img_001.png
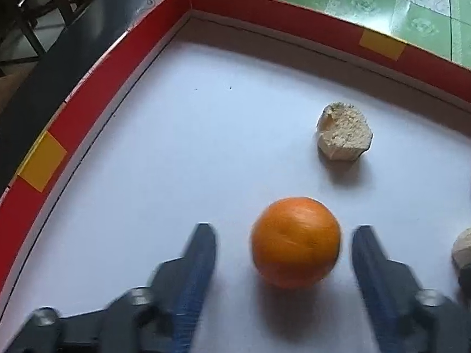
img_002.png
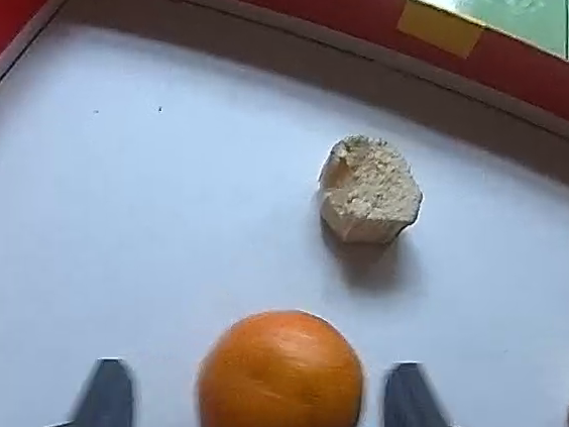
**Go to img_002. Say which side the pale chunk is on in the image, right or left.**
Right.

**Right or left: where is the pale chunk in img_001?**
Right.

